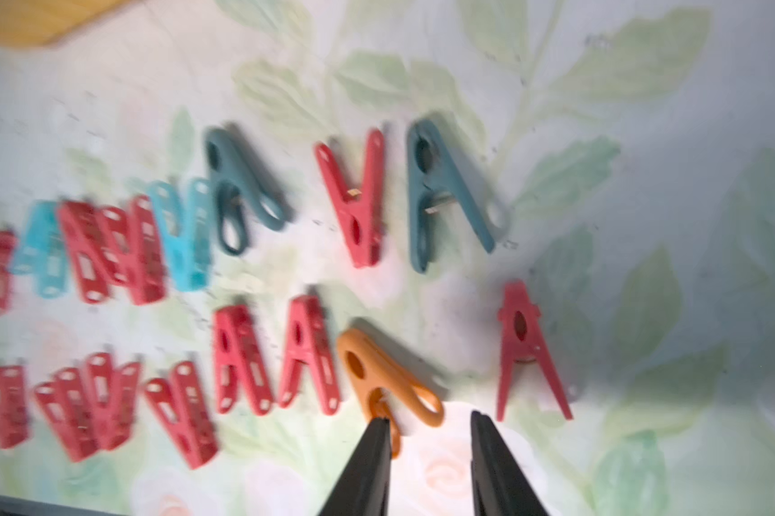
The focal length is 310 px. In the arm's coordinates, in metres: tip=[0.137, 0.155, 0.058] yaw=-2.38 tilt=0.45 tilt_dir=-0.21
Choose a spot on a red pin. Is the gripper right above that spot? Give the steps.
Red pin: at (525, 345)
Spot straight below the gripper: (450, 360)
Gap right in the picture ~ 0.032 m
Gap up in the picture ~ 0.013 m
Picture right, in the arm's axes = (cos(yaw), sin(yaw)) = (cos(-2.38), sin(-2.38)) = (-0.724, -0.690)
Picture up, in the arm's axes = (-sin(yaw), cos(yaw)) = (0.690, -0.724)
Move = gap right * picture right + gap up * picture up = 0.032 * (-0.724, -0.690) + 0.013 * (0.690, -0.724) = (-0.014, -0.031) m
Goal = tip + move = (0.137, 0.155) + (-0.014, -0.031) = (0.123, 0.124) m
Distance to move = sqrt((-0.014)**2 + (-0.031)**2) = 0.034 m
Lined up (within 0.02 m)? 0.034 >= 0.02, so no
